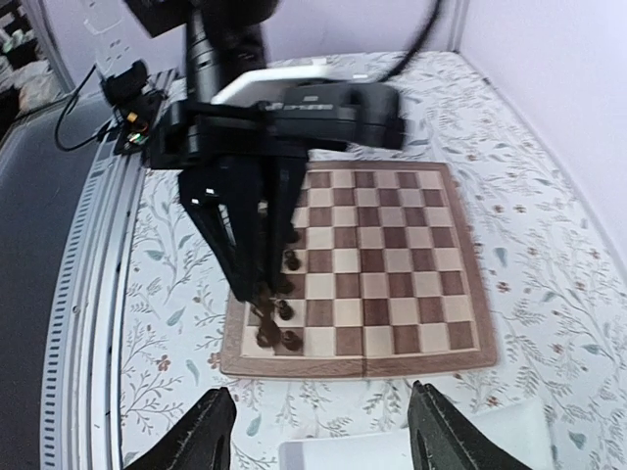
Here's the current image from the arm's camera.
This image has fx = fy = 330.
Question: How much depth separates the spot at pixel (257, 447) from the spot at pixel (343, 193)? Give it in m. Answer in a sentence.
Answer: It's 0.143 m farther away.

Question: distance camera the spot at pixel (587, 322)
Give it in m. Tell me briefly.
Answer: Roughly 0.327 m.

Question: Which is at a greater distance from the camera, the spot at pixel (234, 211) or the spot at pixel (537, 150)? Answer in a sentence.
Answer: The spot at pixel (537, 150) is farther.

